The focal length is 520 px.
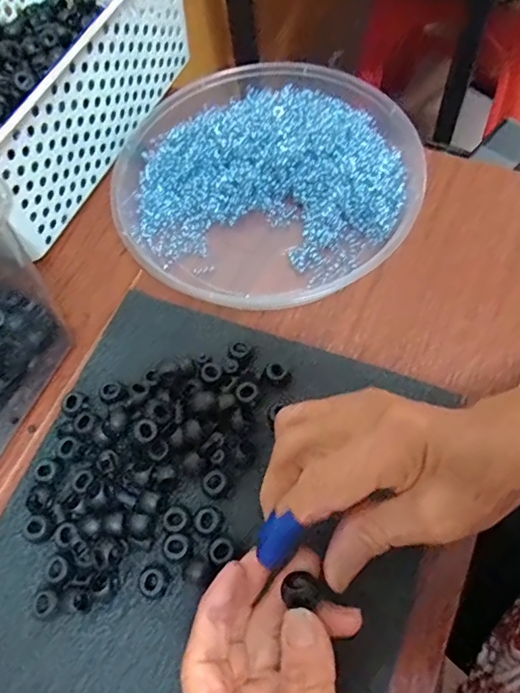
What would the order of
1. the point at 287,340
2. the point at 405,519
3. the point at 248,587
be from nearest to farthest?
the point at 405,519 → the point at 248,587 → the point at 287,340

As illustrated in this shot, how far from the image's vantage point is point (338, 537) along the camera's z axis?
0.23 metres

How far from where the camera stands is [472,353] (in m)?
0.36

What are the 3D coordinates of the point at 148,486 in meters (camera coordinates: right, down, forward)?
(-0.067, 0.084, 0.310)

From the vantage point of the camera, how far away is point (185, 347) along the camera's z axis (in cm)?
37.0

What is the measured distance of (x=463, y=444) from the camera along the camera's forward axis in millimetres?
219

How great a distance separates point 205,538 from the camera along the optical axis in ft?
0.99

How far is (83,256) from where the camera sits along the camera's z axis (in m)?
0.43

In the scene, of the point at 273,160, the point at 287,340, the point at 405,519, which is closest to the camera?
the point at 405,519

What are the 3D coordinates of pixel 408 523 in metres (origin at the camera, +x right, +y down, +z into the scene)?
(0.063, 0.075, 0.220)

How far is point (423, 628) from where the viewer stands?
11.78 inches

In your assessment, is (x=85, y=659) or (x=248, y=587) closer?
(x=248, y=587)

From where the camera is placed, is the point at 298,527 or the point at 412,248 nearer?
the point at 298,527

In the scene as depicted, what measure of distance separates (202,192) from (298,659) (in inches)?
12.94

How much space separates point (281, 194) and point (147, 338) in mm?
155

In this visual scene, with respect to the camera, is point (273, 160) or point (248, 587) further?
point (273, 160)

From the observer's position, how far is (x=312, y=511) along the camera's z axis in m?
0.22

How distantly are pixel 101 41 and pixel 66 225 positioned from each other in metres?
0.14

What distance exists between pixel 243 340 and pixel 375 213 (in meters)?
0.14

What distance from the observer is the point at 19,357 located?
0.34 metres

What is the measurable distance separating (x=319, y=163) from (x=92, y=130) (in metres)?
0.18

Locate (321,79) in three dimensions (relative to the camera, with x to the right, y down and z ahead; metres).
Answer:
(0.052, -0.226, 0.436)

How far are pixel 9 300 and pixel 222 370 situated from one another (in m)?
0.16
